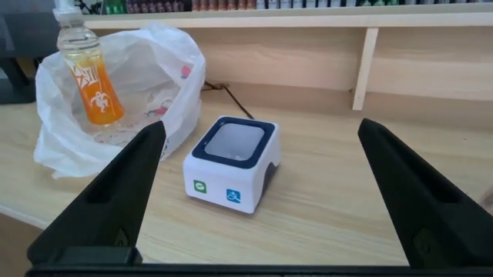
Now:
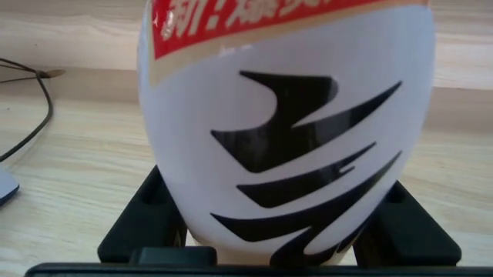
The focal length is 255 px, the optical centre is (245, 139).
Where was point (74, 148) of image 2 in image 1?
[287, 139]
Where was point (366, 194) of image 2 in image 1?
out of view
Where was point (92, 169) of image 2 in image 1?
[314, 153]
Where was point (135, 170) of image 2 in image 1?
[347, 156]
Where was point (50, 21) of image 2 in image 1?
[226, 47]
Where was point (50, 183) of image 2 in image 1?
[291, 160]
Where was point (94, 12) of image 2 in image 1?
[265, 41]
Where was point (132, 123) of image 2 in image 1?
[318, 124]
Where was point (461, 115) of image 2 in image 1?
out of view
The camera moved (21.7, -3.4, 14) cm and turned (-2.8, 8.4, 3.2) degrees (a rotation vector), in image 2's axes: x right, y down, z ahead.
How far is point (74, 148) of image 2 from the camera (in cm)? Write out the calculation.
Match in image 1: (287, 139)
Lens distortion: small
With the camera's turn undone = (287, 139) rotated by (2.8, -8.4, -3.2) degrees = (249, 125)
Disparity in x = 249 - 74 = 175 px
Pixels from centre = 249 - 245 = 4 px
Depth = (focal length * move right - pixels from centre * move ahead) / disparity = (255 * 21.7 - 4 * 14) / 175 = (5533.5 - 56) / 175 = 5477.5 / 175 = 31.3 cm
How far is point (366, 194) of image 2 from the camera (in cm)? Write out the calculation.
Match in image 1: out of view, so can't triangulate
Depth: about 6.3 cm
